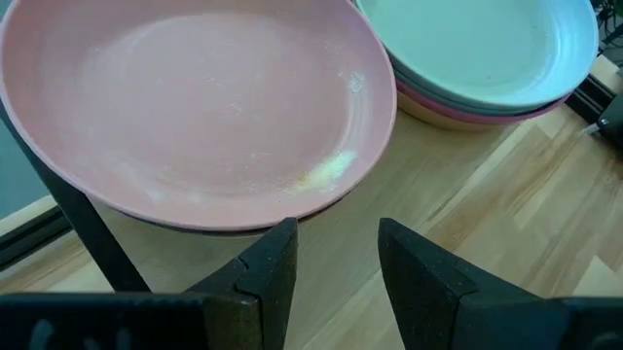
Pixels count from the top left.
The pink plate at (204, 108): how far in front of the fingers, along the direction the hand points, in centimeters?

Close to 8.7 centimeters.

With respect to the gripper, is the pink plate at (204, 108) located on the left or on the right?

From what I can see, left.

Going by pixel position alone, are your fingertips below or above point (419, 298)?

In the picture, the fingertips are above point (419, 298).

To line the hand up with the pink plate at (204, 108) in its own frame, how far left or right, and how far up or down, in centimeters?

You'd move 7.3 centimeters to the left and 3.1 centimeters up.

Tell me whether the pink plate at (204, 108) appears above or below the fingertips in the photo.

The pink plate at (204, 108) appears above the fingertips in the photo.

